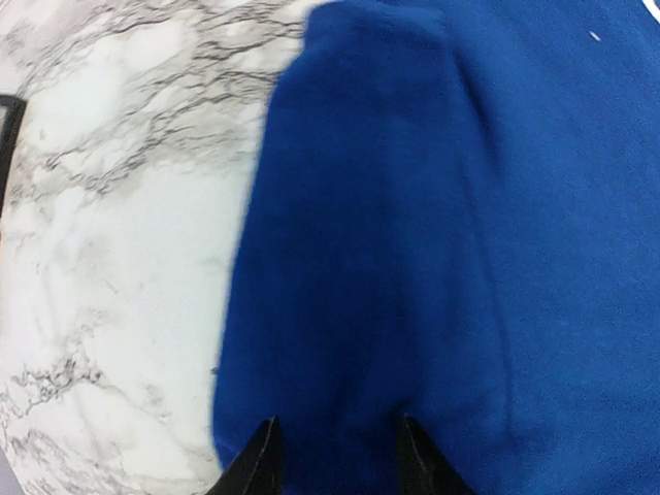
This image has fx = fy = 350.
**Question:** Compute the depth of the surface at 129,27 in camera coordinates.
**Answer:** Roughly 4.4 inches from the viewpoint.

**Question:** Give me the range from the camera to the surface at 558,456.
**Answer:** Somewhere near 3.7 inches.

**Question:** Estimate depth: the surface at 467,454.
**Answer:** About 3.9 inches from the camera.

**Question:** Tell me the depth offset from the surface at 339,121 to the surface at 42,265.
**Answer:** I'd say 1.0 inches.

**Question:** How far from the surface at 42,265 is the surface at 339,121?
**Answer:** Straight line: 6.0 inches.

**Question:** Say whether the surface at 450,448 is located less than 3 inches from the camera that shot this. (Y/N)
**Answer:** N

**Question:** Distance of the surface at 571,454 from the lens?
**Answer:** It's roughly 3.6 inches from the lens.

